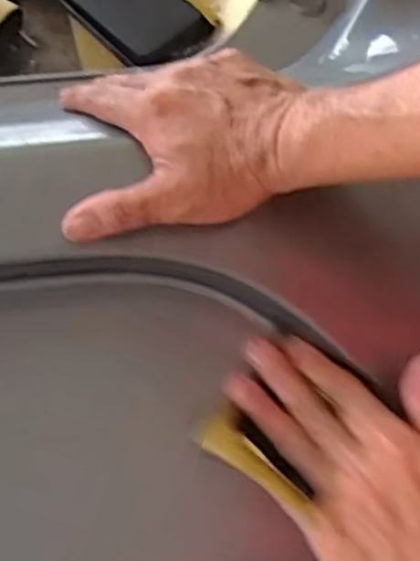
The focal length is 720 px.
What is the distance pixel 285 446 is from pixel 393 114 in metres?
0.20

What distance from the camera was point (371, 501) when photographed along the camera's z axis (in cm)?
39.6

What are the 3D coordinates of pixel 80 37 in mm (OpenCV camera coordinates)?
(-107, -200, 585)

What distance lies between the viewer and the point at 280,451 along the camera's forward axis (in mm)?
433

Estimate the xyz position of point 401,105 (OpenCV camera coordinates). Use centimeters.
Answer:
(8.9, -8.2, 33.9)

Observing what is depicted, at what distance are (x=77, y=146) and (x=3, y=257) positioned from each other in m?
0.08

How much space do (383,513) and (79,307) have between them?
0.21 metres

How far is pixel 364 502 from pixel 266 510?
0.07 meters

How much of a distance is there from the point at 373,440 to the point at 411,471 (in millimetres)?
26

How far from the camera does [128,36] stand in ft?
1.91

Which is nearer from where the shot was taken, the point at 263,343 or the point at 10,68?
the point at 263,343

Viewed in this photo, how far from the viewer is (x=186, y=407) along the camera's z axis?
45.6 centimetres

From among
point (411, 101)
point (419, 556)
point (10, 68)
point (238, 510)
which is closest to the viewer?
point (411, 101)

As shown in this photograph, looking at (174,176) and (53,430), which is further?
(53,430)

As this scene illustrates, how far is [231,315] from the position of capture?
1.490 feet

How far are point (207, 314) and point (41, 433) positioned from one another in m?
0.13

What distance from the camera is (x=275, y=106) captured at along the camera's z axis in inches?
15.60

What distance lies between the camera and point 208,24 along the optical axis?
1.902ft

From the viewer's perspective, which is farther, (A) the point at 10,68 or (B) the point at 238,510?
(A) the point at 10,68

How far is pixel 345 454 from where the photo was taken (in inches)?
16.40

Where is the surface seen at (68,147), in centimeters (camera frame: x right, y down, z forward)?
(-8.2, -7.7, 41.5)

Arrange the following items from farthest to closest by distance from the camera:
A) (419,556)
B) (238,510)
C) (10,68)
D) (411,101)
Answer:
(10,68), (238,510), (419,556), (411,101)

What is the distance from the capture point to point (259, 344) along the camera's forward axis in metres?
0.45
